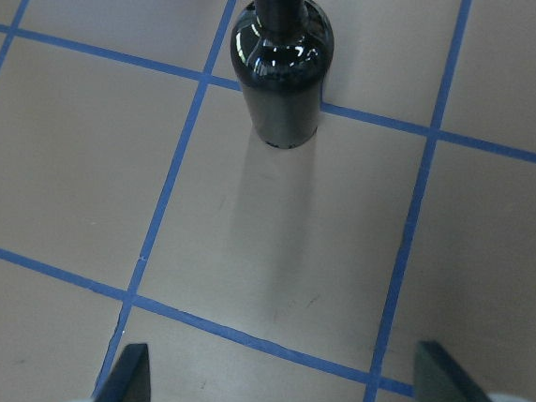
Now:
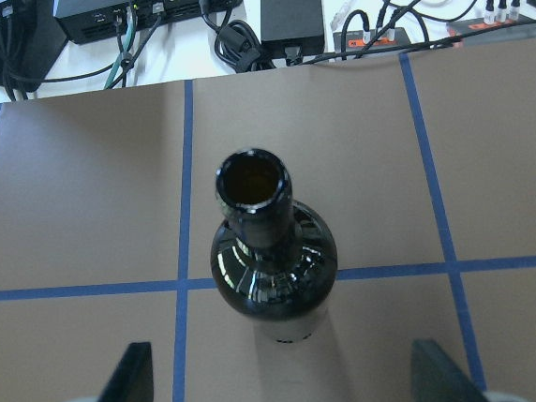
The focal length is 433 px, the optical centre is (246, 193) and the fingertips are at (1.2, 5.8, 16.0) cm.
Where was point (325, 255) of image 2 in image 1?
[320, 57]
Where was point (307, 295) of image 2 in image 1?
[296, 80]
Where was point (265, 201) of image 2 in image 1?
out of view
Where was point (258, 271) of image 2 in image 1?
[266, 39]
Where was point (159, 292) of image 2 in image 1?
[186, 78]
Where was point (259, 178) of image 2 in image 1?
out of view
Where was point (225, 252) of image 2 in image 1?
[243, 30]
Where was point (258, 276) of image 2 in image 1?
[264, 44]
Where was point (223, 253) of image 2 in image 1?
[241, 31]
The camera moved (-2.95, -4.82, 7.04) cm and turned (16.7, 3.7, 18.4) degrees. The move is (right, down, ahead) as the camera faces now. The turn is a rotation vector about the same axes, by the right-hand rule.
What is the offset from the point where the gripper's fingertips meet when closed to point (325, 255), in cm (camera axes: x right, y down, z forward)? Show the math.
In image 1: (320, 57)
Lens distortion: small
Without the rotation = (320, 57) rotated by (-16.7, -3.7, -18.4) degrees = (264, 175)
Disparity in y = 175 - 255 = -80 px
Pixels from centre = 175 - 193 = -18 px
Depth = (focal length * move down - pixels from centre * move ahead) / disparity = (433 * (-4.82) - (-18) * 7.04) / (-80) = (-2087.06 - (-126.72)) / (-80) = -1960.34 / (-80) = 24.5 cm
Right of the camera = (x - centre x) * depth / focal length = (325 - 246) * 24.5 / 433 = 4.5 cm
Down from the camera = (y - centre y) * depth / focal length = (255 - 193) * 24.5 / 433 = 3.5 cm
Offset = (right, down, depth) - fingertips = (4.5, 3.5, 24.5) - (1.2, 5.8, 16.0) = (3.3, -2.3, 8.5) cm
Between the fingers? no
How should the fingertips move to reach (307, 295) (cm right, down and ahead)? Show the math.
In image 1: (296, 80)
Lens distortion: small
Without the rotation = (296, 80) rotated by (-16.7, -3.7, -18.4) degrees = (250, 202)
Disparity in y = 202 - 295 = -93 px
Pixels from centre = 202 - 193 = 9 px
Depth = (focal length * move down - pixels from centre * move ahead) / disparity = (433 * (-4.82) - 9 * 7.04) / (-93) = (-2087.06 - 63.36) / (-93) = -2150.42 / (-93) = 23.1 cm
Right of the camera = (x - centre x) * depth / focal length = (307 - 246) * 23.1 / 433 = 3.3 cm
Down from the camera = (y - centre y) * depth / focal length = (295 - 193) * 23.1 / 433 = 5.4 cm
Offset = (right, down, depth) - fingertips = (3.3, 5.4, 23.1) - (1.2, 5.8, 16.0) = (2.1, -0.4, 7.1) cm
Between the fingers? no
